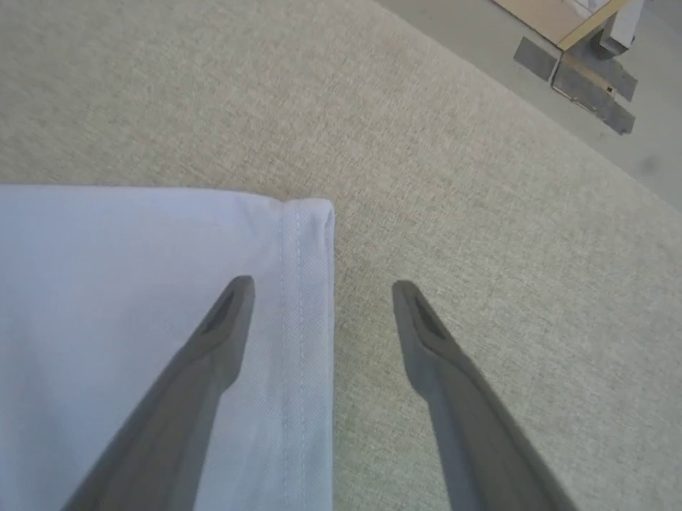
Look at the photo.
What is the depth value of pixel (646, 313)? 7.4 inches
Where along the depth axis is pixel (361, 80), counting from the camera? 6.7 inches
What's the distance to pixel (391, 433) from the camera position? 6.0 inches
From where this photo was taken, how far away is pixel (175, 155)? 5.7 inches
So is pixel (339, 382) further from the camera than 4 inches, would you say? (yes/no) yes
Please give distance of pixel (529, 301) from pixel (391, 433). 3.5 inches
From the camera, how far is pixel (529, 301)? 6.9 inches
Distance of pixel (261, 164) from the lens? 6.0 inches
